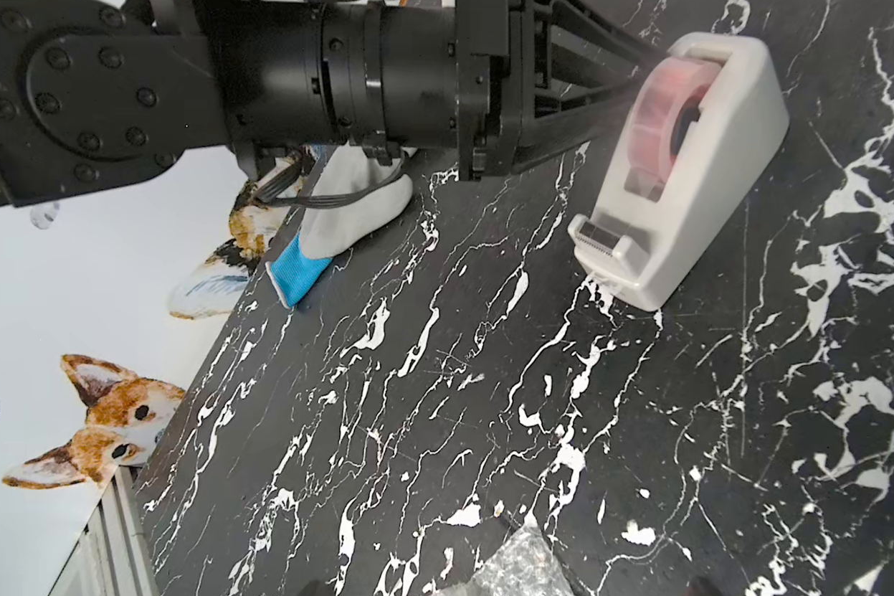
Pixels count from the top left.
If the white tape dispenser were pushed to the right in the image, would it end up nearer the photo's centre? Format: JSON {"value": "no"}
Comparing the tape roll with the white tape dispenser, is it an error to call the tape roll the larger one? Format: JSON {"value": "yes"}
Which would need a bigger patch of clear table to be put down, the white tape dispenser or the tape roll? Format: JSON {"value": "the white tape dispenser"}
